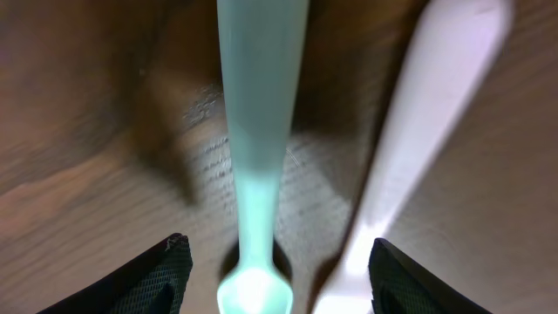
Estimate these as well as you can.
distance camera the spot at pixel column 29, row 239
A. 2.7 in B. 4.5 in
B

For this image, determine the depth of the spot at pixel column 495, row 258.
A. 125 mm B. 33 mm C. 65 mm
A

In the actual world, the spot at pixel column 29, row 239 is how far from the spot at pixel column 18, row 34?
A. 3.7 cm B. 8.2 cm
B

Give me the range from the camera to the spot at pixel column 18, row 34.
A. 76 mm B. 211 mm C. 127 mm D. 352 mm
A

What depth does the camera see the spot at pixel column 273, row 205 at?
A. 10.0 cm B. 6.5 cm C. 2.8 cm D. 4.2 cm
A

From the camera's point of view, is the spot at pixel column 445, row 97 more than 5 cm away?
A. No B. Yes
B

